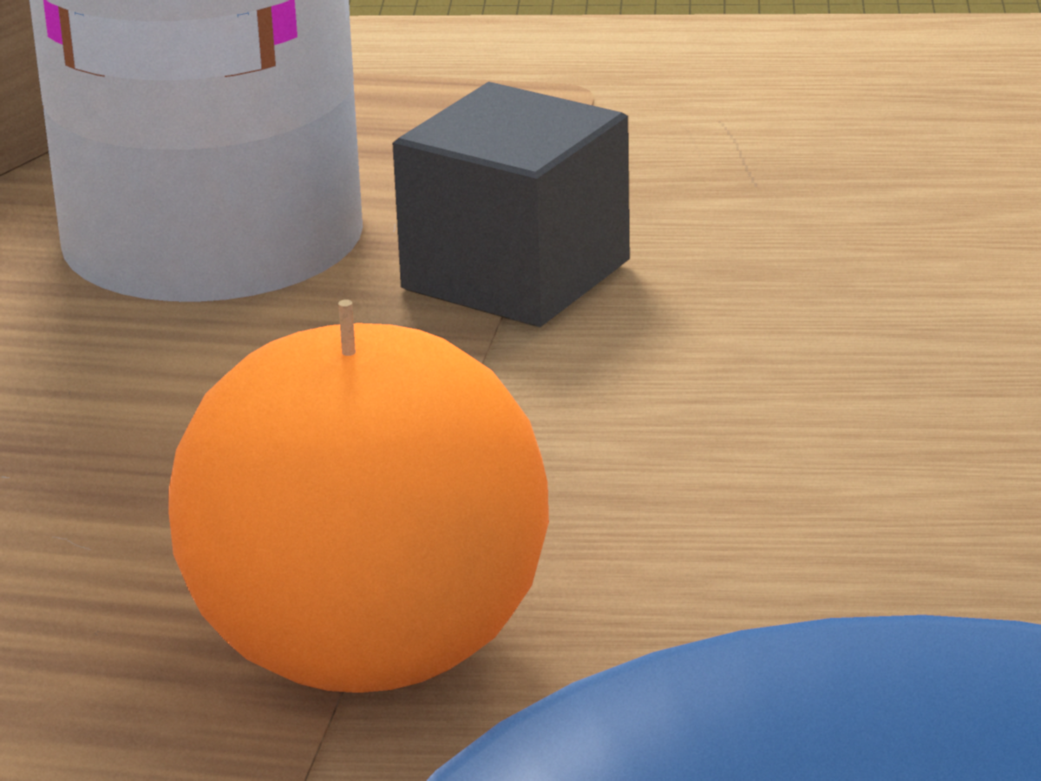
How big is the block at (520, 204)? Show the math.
Real span ≈ 5.7 cm
Endpoints: (396, 204), (629, 204)
Apparent span = 629 - 396 = 233 px
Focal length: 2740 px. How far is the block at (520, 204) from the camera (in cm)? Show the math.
Distance from the camera = focal length * real span / apparent span = 2740 * 5.7 / 233 = 67.0 cm
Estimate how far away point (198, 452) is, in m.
0.49
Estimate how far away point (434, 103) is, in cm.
75.8
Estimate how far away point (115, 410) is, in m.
0.61
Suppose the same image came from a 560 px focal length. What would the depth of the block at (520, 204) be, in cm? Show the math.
Distance from the camera = focal length * real span / apparent span = 560 * 5.7 / 233 = 13.7 cm
